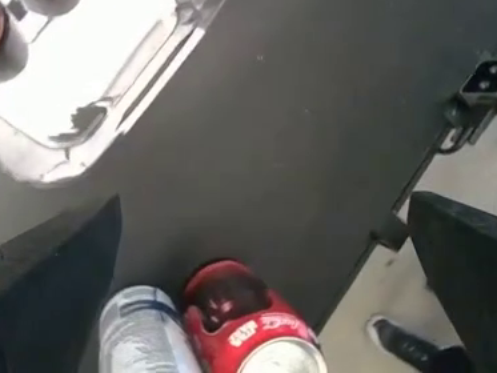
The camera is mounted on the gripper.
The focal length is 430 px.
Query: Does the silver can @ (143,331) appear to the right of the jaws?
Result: no
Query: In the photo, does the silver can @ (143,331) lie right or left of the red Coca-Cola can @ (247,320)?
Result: left
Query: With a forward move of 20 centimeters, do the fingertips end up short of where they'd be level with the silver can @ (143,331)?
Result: no
